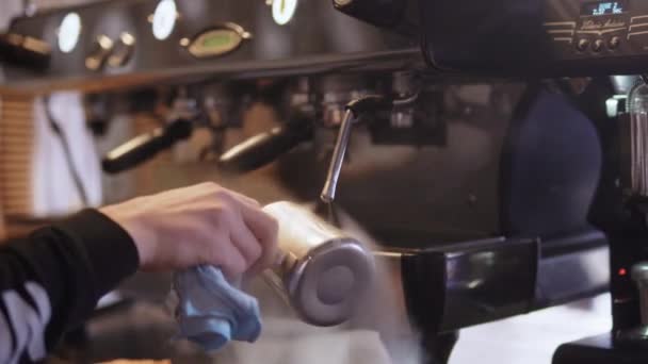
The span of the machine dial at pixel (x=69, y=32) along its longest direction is 0.05 m.
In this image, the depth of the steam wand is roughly 1.30 m.
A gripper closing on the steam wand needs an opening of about 0.01 m.
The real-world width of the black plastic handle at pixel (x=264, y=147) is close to 0.04 m.
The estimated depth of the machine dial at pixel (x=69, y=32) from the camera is 1.83 m.
